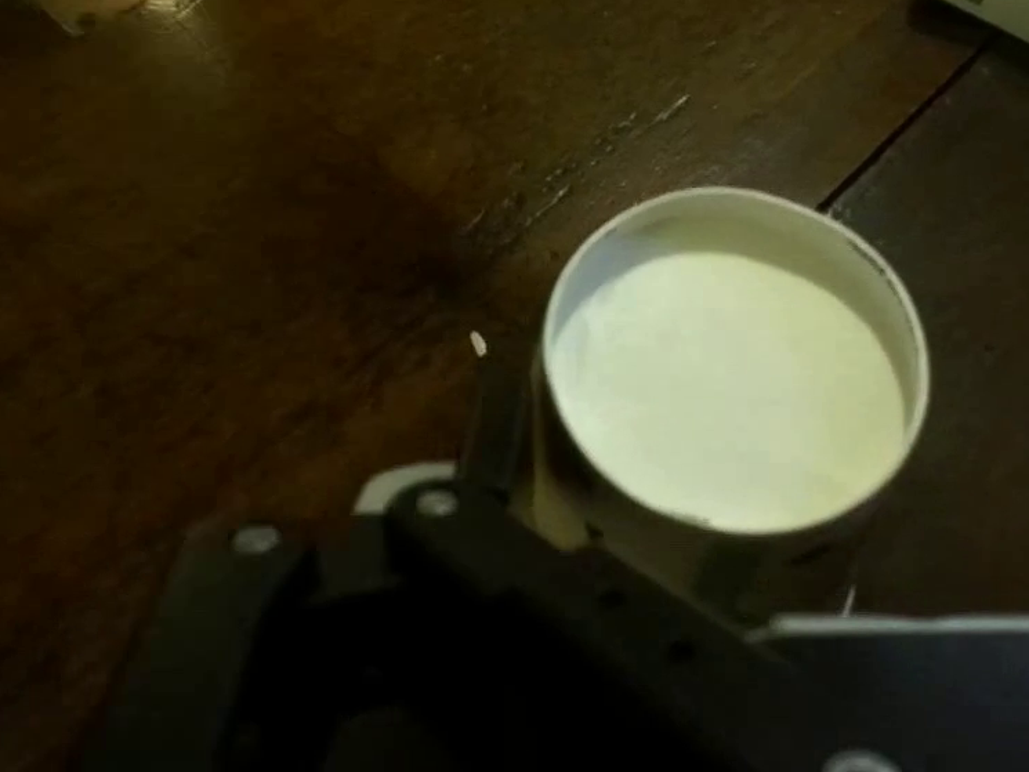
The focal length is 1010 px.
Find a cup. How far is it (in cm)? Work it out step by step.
Position in the image: (728, 390)
Edges: (544, 319), (900, 470)
Size in pixels = √((900 - 544)² + (470 - 319)²) = 387 px
Real size ≈ 5.6 cm
Distance from the camera = focal length × real size / size in pixels = 1010 × 5.6 / 387 = 14.6 cm
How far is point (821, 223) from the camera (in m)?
0.163
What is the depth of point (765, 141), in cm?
32.7
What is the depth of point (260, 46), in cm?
36.5
